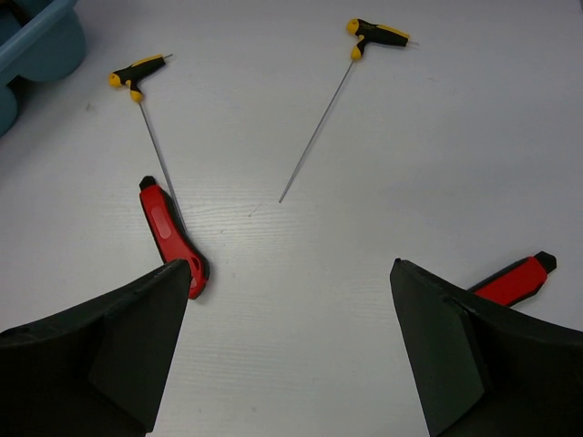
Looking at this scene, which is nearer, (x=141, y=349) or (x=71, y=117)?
(x=141, y=349)

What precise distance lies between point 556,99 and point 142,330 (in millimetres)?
468

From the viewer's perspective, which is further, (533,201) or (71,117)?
(71,117)

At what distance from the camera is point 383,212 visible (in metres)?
0.378

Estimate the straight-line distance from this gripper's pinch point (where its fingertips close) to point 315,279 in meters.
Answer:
0.224

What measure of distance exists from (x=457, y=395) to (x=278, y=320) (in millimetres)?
283

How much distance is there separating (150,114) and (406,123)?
31.2cm

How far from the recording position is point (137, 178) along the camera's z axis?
428 mm

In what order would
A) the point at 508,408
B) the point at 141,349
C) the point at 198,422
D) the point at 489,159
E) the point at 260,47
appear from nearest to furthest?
the point at 508,408 → the point at 141,349 → the point at 198,422 → the point at 489,159 → the point at 260,47

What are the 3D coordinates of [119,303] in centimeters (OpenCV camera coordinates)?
(-4.5, 2.3, 9.5)

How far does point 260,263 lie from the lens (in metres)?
0.380

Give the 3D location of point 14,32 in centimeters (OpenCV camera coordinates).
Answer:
(-39.7, -26.7, 51.4)

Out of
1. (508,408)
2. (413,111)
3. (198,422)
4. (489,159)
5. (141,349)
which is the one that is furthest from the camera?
(413,111)

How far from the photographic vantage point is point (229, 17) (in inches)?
18.89

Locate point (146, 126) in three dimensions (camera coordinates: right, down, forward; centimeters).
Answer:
(-17.8, -11.4, 44.8)

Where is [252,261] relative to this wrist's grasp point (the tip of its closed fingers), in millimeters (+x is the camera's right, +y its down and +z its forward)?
(-38, 27, 232)

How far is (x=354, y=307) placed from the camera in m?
0.355

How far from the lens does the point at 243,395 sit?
34.5 centimetres

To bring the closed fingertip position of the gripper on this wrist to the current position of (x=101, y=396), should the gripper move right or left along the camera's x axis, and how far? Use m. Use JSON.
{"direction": "left", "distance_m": 0.043}

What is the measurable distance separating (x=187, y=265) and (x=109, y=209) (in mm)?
322

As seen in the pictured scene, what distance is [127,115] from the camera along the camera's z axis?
0.456m

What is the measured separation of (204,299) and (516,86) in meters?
0.416

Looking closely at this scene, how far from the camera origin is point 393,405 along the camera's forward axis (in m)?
0.326

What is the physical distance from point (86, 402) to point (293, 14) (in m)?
0.500

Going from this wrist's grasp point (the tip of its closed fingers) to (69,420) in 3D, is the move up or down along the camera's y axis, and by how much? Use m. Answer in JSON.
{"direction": "down", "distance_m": 0.021}

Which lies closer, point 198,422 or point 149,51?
point 198,422

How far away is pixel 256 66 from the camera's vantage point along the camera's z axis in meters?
0.451
